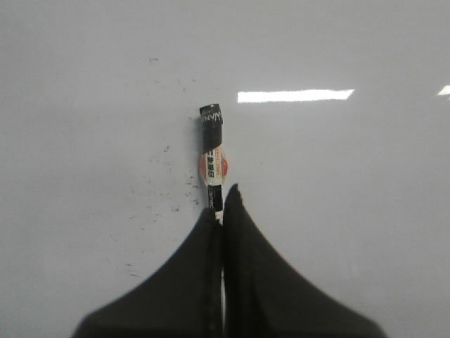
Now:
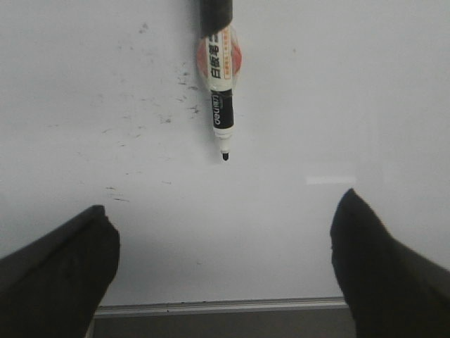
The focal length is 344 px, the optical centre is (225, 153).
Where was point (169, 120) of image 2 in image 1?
[177, 209]
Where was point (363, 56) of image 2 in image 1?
[305, 167]
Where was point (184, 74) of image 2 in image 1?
[190, 177]
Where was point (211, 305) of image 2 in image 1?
out of view
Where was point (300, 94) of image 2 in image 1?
[268, 191]
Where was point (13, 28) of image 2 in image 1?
[85, 148]
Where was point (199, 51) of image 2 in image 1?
[201, 162]
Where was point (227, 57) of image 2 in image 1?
[218, 164]
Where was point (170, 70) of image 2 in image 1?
[181, 175]
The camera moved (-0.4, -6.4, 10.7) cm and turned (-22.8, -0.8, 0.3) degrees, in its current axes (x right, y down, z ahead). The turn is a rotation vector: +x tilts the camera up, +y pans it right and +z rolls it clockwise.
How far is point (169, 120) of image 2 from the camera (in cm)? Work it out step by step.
In image 1: (177, 209)
Lens distortion: small
Without the rotation = (177, 209) rotated by (22.8, 0.8, -0.3) degrees = (181, 70)
Parallax in y = 70 − 120 = -50 px
Pixels from centre = 70 − 153 = -83 px
Depth = (focal length × move down − pixels from centre × move ahead) / parallax = (344 × (-6.4) − (-83) × 10.7) / (-50) = (-2201.6 − (-888.1)) / (-50) = -1313.5 / (-50) = 26.3 cm
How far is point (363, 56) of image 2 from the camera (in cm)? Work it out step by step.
In image 1: (305, 167)
Lens distortion: small
Without the rotation = (305, 167) rotated by (22.8, 0.8, -0.3) degrees = (315, 24)
Parallax in x = 315 − 363 = -48 px
Pixels from centre = 315 − 225 = 90 px
Depth = (focal length × move right − pixels from centre × move ahead) / parallax = (344 × (-0.4) − 90 × 10.7) / (-48) = (-137.6 − 963) / (-48) = -1100.6 / (-48) = 22.9 cm
